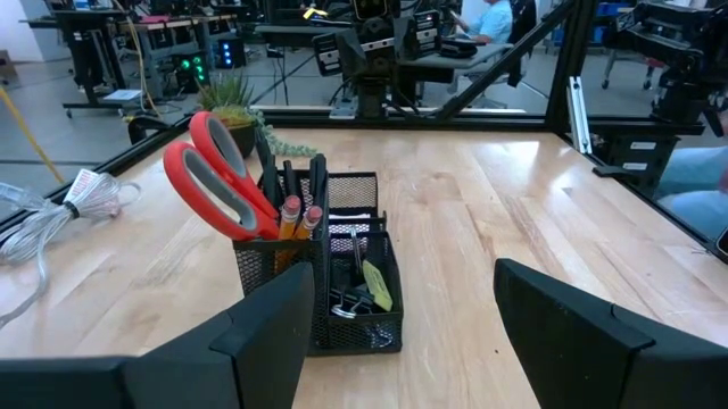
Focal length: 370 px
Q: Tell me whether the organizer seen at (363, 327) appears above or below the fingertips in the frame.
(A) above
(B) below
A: B
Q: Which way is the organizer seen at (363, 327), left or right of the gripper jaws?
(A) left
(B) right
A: A
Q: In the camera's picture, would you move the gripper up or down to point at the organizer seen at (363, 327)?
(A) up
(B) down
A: B
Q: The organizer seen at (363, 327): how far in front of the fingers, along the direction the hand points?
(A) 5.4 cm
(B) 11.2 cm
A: B
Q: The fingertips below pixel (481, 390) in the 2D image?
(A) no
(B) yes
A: A
